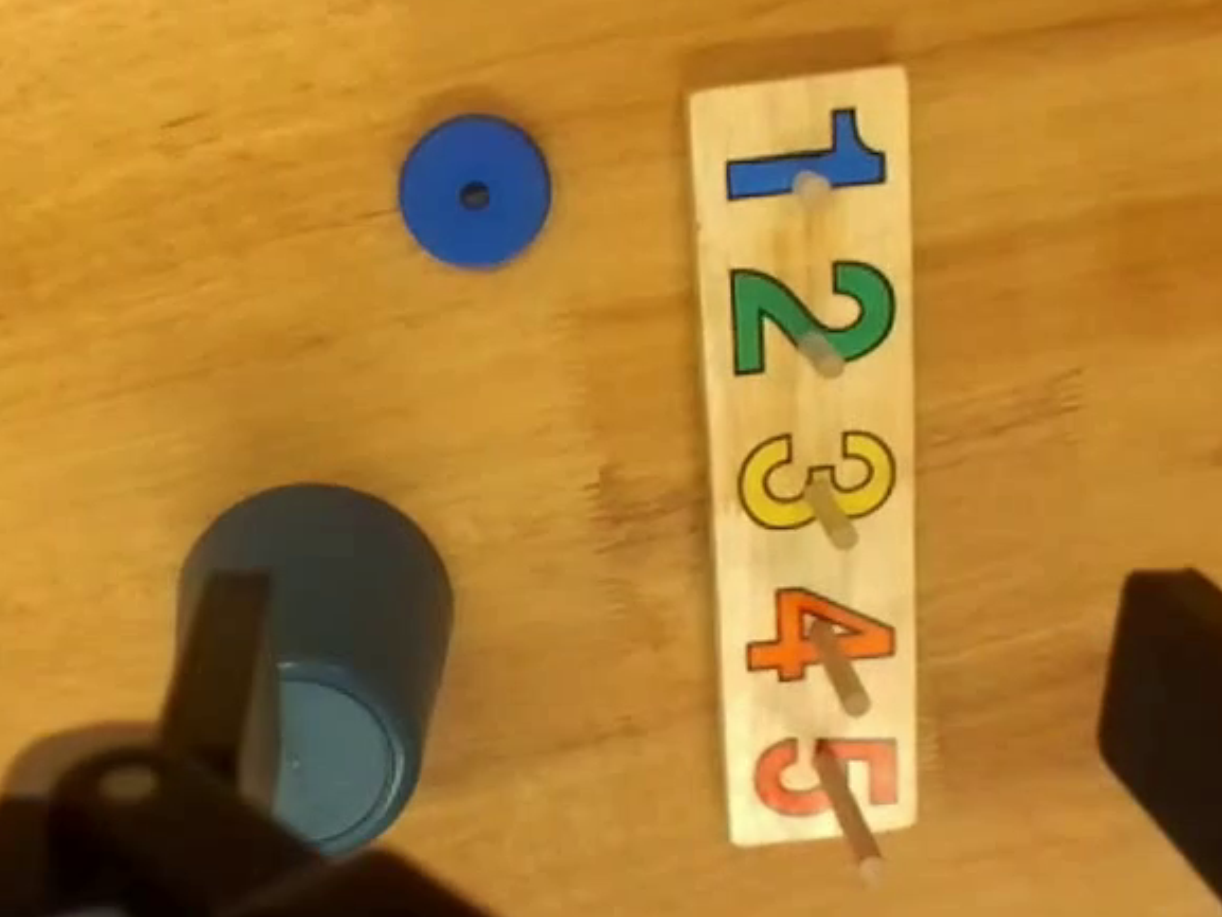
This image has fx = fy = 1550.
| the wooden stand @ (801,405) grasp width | 2.2 inches |
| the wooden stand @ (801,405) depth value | 16.2 inches |
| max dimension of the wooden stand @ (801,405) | 8.6 inches |
